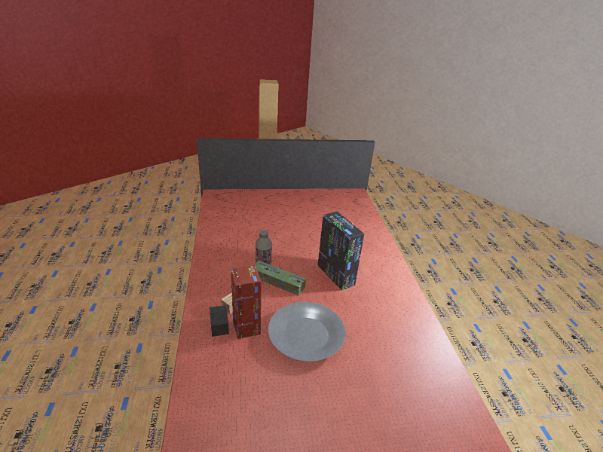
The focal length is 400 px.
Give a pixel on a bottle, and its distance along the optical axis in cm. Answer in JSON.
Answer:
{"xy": [264, 248], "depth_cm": 134.4}

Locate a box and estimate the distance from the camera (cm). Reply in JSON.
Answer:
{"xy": [218, 321], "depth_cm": 111.4}

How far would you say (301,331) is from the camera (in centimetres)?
115.5

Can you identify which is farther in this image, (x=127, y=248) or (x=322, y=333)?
(x=127, y=248)

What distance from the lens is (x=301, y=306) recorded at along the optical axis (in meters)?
1.221

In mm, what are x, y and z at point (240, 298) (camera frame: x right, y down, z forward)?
(-159, 190, 1044)

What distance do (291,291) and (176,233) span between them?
163.2 centimetres

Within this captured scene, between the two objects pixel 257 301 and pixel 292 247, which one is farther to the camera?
pixel 292 247

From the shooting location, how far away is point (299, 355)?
1.069 m

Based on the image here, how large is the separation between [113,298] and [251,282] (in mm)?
1454

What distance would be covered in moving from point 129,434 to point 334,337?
0.997 metres

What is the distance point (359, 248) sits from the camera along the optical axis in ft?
4.123

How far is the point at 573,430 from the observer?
5.512ft

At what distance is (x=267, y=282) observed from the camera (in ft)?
4.353

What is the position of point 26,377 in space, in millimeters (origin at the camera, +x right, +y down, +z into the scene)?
(-1192, 657, 1725)

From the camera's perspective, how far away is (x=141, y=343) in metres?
1.915

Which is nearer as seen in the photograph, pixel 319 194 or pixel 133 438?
pixel 133 438

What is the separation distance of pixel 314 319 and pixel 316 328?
0.117 feet

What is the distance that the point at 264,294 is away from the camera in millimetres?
1281

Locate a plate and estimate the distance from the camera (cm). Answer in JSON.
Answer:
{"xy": [307, 331], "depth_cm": 115.7}
